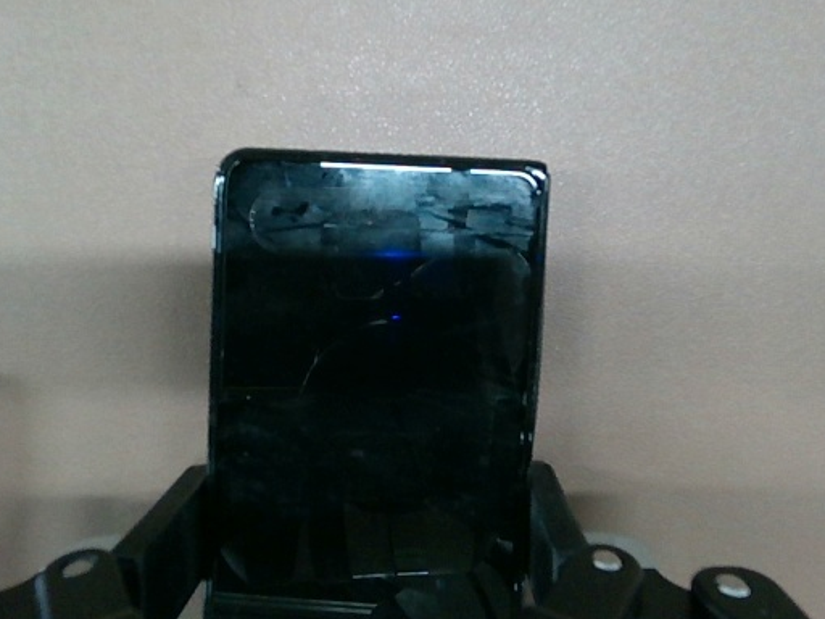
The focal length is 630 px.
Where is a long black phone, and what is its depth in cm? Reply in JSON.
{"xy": [381, 278], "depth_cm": 13.0}
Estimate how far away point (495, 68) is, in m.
0.140
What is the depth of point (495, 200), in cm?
12.9
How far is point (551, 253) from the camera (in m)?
0.143
